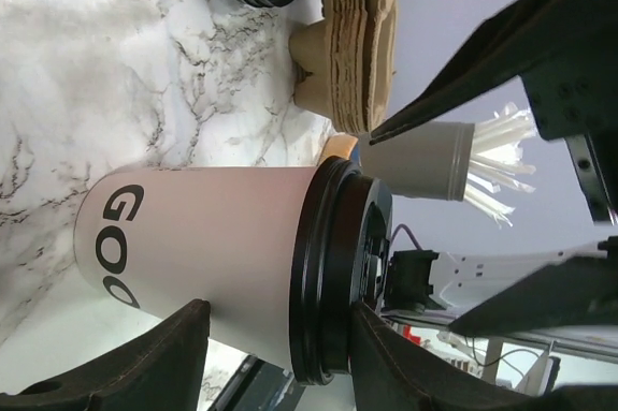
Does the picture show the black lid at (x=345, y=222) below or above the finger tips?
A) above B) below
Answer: A) above
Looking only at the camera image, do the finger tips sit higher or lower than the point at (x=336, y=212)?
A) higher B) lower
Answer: B) lower
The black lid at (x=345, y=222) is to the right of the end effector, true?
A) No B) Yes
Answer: B) Yes
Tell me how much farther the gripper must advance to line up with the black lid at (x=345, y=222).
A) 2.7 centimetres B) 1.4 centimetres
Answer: B) 1.4 centimetres
